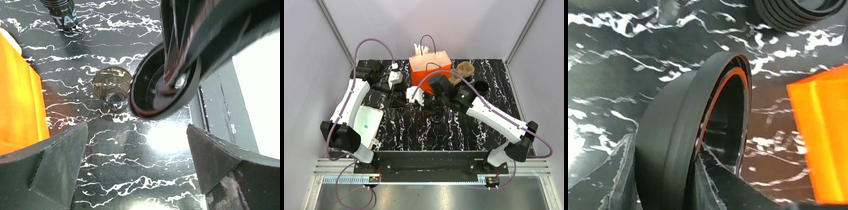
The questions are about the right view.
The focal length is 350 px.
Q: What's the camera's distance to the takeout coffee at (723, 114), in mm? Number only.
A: 179
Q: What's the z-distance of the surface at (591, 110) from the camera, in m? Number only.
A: 0.389
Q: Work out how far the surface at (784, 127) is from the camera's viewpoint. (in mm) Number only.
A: 470
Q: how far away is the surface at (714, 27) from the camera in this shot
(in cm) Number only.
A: 43.8
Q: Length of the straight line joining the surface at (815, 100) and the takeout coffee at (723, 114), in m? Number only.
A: 0.271
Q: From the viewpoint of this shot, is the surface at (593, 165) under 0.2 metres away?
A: No.
